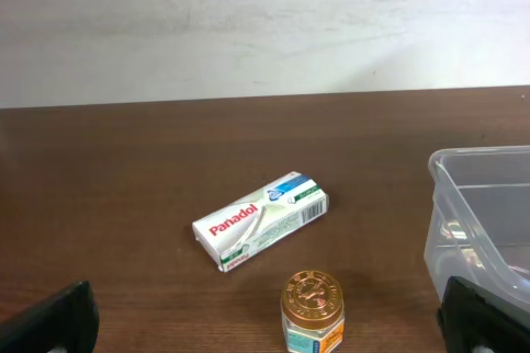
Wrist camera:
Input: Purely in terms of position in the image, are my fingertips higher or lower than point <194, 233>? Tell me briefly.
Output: In the image, the fingertips appear lower than point <194, 233>.
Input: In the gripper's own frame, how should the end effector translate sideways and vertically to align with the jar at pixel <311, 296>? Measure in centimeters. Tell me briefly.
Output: Shift 2.5 cm to the right and 9.7 cm down.
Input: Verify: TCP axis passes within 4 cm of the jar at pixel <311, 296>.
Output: no
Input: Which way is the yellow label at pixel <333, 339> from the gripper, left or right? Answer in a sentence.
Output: To line up with the yellow label at pixel <333, 339>, the gripper must shift right.
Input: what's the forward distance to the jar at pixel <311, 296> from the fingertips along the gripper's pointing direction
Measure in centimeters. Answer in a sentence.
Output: The fingertips would draw level with the jar at pixel <311, 296> after a forward move of 9.6 cm.
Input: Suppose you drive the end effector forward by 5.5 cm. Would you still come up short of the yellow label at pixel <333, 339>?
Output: yes
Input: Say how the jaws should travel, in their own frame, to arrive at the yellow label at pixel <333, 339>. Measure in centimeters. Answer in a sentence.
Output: Move 4.0 cm to the right, 12.9 cm down and 9.0 cm forward.
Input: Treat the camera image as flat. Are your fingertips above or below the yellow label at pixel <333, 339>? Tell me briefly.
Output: In the camera image, the fingertips are above the yellow label at pixel <333, 339>.
